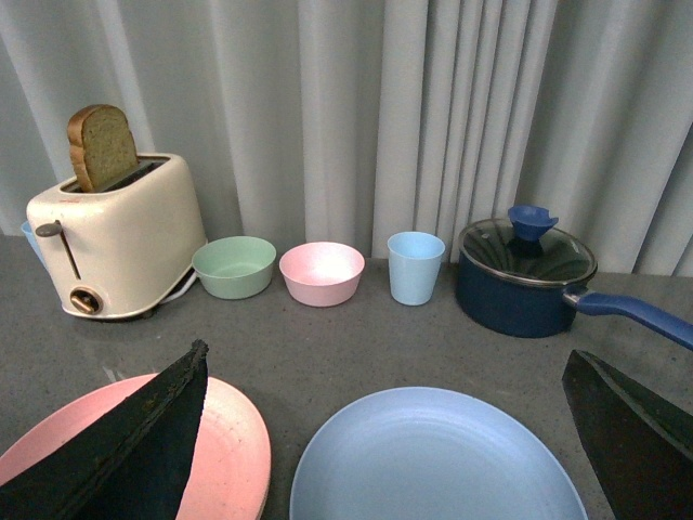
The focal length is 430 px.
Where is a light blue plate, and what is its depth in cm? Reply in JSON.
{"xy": [434, 460], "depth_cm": 38.0}
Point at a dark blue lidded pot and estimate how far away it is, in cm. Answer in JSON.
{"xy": [524, 277], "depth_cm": 48.9}
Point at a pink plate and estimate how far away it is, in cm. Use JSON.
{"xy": [233, 456], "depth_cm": 37.2}
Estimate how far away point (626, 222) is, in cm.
62.0
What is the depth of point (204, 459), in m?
0.371
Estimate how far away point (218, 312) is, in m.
0.567
